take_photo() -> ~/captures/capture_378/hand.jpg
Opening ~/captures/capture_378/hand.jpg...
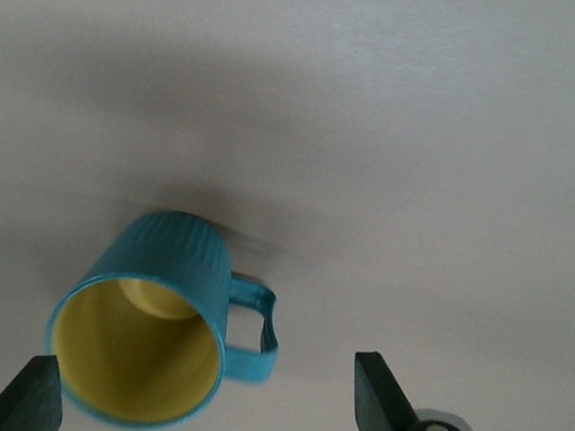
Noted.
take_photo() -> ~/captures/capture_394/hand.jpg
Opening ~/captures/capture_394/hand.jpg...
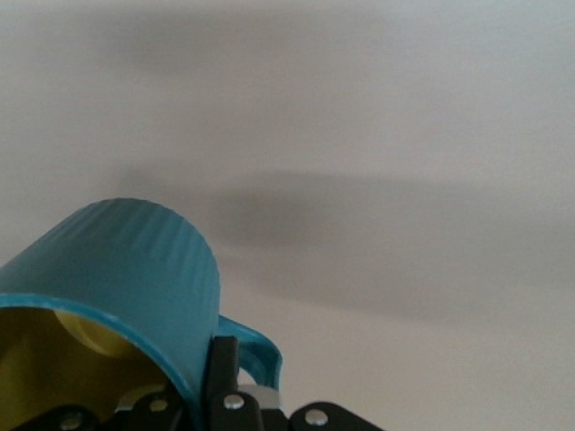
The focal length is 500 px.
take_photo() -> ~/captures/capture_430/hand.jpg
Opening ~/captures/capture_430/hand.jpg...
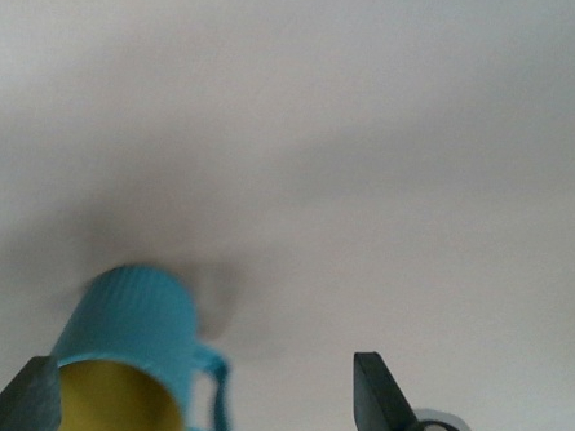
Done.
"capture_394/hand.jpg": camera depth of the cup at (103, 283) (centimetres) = 12.2
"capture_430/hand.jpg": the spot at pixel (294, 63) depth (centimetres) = 28.6
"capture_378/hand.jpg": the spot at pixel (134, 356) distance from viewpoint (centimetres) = 28.3
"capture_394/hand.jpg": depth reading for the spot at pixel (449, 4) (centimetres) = 23.0
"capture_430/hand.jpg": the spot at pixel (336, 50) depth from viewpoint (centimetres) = 28.6
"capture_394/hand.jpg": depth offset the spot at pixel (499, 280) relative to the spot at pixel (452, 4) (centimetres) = 5.5
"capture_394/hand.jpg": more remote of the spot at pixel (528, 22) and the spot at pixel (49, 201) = spot at pixel (49, 201)
